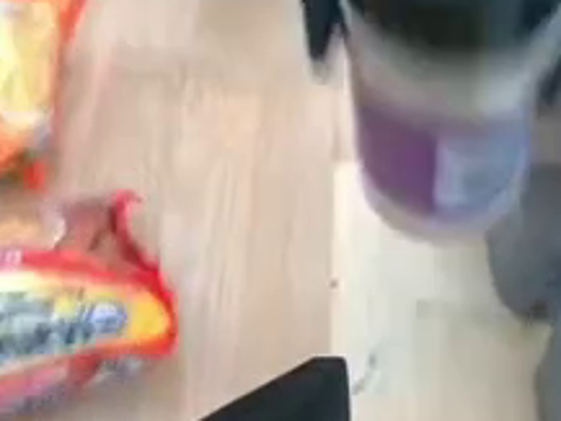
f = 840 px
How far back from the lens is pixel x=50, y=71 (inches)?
about 20.1 inches
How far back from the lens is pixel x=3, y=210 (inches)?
about 19.3 inches
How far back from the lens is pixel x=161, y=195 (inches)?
about 19.8 inches
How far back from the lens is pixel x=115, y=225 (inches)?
about 18.3 inches
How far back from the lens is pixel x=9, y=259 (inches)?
about 16.6 inches
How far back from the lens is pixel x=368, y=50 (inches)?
about 6.3 inches
